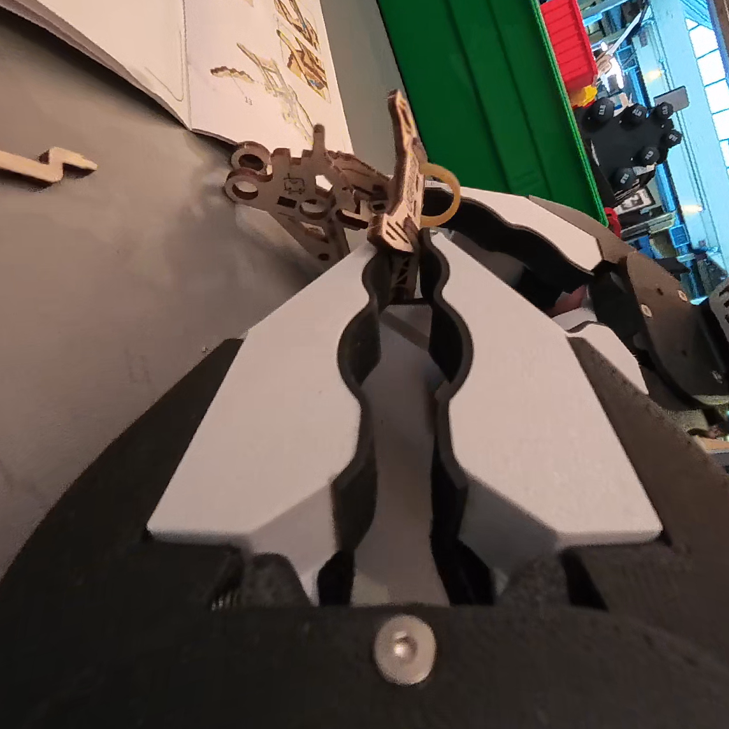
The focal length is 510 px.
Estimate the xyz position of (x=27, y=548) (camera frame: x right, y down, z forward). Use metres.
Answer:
(-0.040, 0.021, 0.069)

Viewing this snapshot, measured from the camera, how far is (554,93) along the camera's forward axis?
29.8 cm

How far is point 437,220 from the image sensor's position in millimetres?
160

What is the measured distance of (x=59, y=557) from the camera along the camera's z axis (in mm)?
68

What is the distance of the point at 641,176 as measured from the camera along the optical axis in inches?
67.66

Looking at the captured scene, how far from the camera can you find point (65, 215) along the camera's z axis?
12.0cm

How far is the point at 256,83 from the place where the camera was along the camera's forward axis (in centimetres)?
18.3

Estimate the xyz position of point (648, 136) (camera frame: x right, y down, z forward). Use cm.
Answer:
(95.8, -77.2, 153.8)

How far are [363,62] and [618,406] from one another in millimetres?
295

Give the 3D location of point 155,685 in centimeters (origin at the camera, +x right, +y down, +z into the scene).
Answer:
(-1.8, 2.8, 5.3)

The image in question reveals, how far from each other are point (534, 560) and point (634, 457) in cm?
2.1

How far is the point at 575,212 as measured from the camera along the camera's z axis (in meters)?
0.210

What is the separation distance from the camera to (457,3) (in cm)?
31.5

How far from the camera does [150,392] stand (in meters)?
0.131

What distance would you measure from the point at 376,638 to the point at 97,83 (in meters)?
0.147
